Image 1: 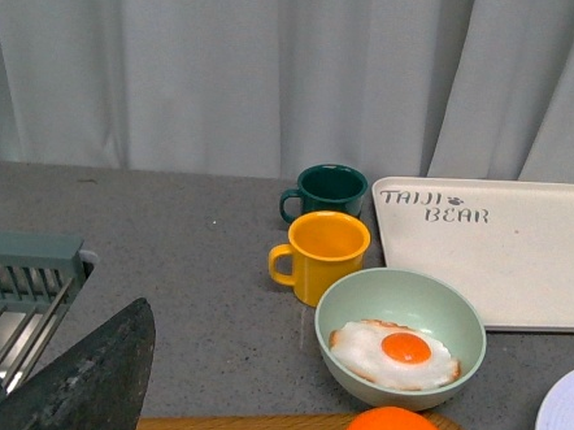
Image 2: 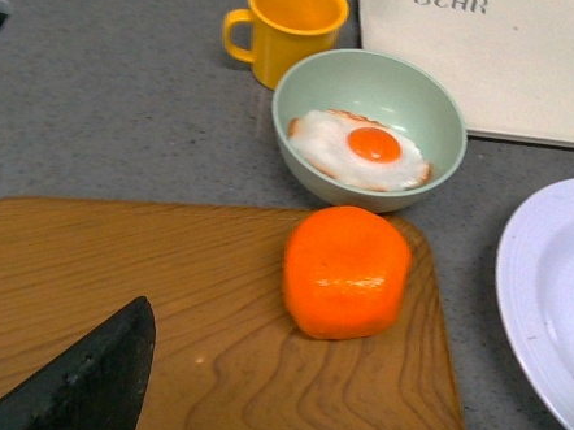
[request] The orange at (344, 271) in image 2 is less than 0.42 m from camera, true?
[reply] yes
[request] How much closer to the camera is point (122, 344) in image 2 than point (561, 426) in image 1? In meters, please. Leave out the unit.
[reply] 0.271
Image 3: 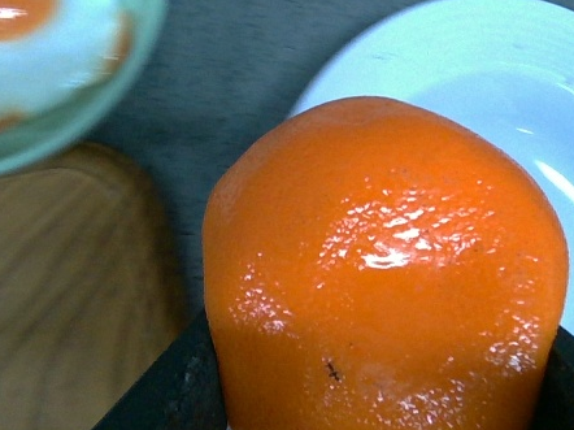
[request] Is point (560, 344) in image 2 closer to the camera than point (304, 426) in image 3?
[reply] no
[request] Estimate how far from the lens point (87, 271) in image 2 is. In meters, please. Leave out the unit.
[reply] 0.310
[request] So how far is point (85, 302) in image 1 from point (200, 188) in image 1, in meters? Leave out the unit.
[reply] 0.230
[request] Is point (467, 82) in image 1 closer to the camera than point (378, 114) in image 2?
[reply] no
